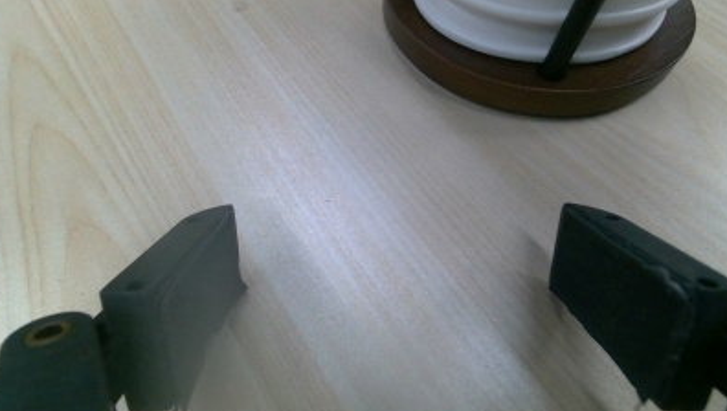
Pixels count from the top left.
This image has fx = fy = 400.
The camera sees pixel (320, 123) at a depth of 13.0 cm.
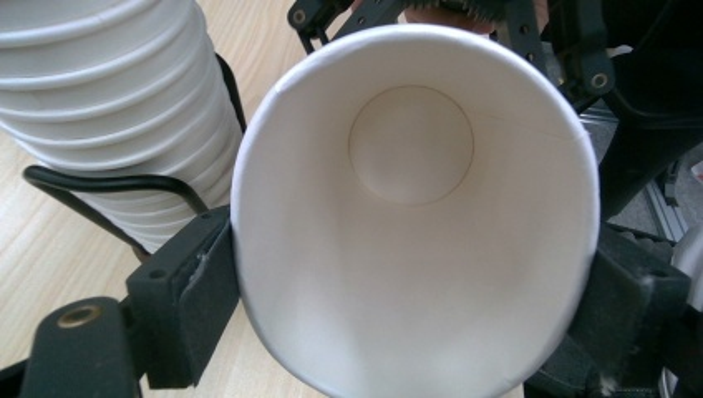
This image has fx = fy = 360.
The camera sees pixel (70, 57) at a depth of 10.7 cm.
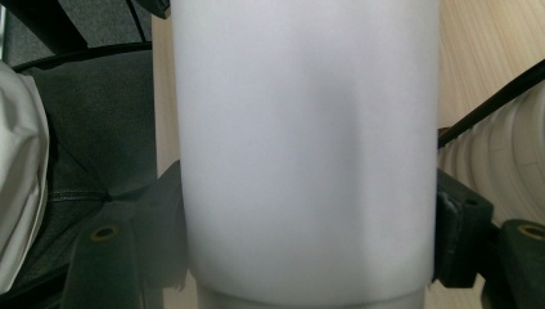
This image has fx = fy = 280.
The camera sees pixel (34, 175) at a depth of 28.5 cm.
